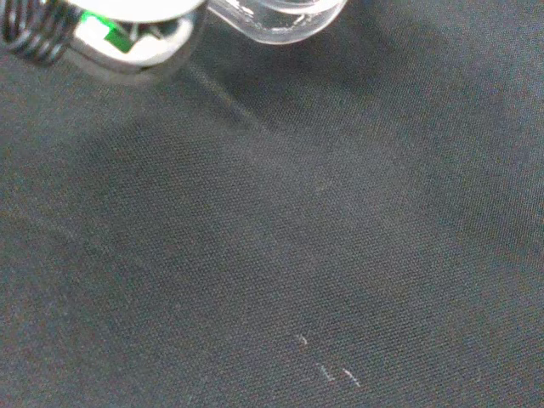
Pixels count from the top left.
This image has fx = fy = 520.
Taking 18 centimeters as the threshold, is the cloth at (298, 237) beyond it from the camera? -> No.
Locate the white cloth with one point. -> Not in this picture.
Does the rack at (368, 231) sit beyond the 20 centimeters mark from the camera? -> No rack in this image.
